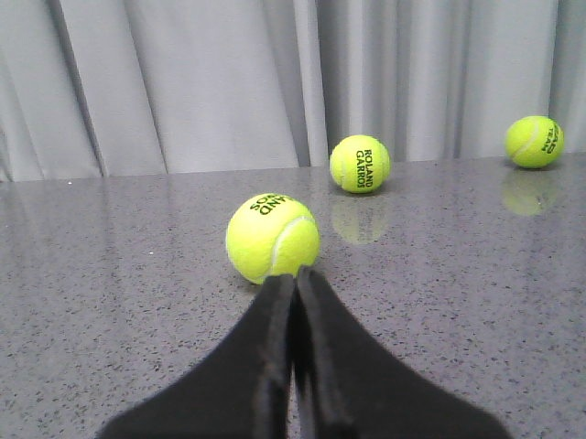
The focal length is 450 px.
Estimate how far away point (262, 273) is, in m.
0.31
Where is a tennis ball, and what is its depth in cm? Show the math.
Location: (271, 233)
Edge pixels: (226, 246), (316, 225)
Apparent span = sqrt((316 - 226)**2 + (246 - 225)**2) = 92 px
Real span ~ 6.6 cm
Depth = focal length * real span / apparent span = 450 * 6.6 / 92 = 32.3 cm
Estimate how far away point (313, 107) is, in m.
0.63
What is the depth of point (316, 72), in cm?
61.6
